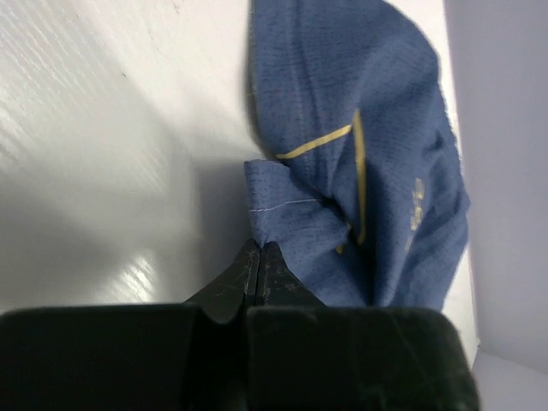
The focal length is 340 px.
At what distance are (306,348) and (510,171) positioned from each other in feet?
1.840

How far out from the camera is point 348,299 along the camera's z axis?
0.190m

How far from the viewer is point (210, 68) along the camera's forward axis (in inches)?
6.29

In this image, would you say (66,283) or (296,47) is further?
(296,47)

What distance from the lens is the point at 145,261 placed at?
14.8 cm

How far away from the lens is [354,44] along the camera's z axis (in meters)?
0.177

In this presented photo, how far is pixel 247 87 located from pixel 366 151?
7.3 centimetres

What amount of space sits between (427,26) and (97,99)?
1.148 ft

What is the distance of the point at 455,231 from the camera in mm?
269

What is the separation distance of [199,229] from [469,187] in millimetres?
508

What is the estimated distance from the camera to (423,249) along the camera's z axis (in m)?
0.261

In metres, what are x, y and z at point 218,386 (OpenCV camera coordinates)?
(-0.010, 0.031, 0.058)

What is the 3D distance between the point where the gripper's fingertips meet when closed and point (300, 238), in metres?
0.029

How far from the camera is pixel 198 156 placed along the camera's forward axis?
0.161 meters

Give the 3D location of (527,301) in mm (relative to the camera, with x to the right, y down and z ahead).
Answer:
(495, 180, 652)

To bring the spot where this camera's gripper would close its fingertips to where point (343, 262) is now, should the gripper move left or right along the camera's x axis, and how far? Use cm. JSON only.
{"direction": "right", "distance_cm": 4.6}

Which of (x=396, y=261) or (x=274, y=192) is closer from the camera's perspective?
(x=274, y=192)

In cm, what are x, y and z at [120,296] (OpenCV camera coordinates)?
(-6.6, 3.7, 14.1)

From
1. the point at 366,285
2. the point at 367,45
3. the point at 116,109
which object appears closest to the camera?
the point at 116,109

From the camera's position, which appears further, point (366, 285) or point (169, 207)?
point (366, 285)

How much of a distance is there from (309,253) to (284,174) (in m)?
0.043

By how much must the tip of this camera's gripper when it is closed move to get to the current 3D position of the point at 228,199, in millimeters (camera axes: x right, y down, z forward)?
(-20, -22, 29)

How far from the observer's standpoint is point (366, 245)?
8.03 inches

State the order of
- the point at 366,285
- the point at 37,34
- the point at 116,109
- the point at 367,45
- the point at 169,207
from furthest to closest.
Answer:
1. the point at 366,285
2. the point at 367,45
3. the point at 169,207
4. the point at 116,109
5. the point at 37,34

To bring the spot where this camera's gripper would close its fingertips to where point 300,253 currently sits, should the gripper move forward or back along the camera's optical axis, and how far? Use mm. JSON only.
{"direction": "forward", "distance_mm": 22}

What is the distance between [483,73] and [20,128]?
470mm

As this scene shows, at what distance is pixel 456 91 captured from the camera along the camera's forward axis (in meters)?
0.438
